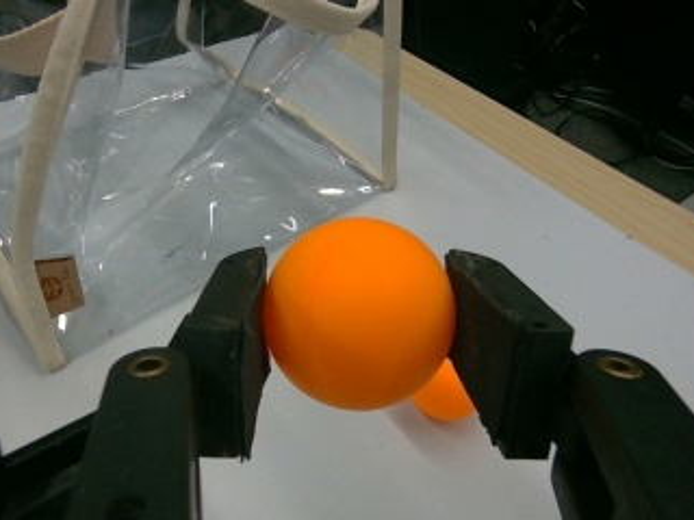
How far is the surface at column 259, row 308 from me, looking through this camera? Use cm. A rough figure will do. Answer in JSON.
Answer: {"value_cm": 9}
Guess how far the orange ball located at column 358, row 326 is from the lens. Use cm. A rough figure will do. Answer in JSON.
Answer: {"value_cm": 8}
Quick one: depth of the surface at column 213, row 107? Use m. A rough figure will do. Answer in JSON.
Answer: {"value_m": 0.40}
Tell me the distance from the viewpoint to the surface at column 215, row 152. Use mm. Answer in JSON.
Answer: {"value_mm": 360}
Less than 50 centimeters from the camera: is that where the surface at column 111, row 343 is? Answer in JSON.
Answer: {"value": true}
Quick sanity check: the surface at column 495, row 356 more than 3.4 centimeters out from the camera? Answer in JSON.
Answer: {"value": true}
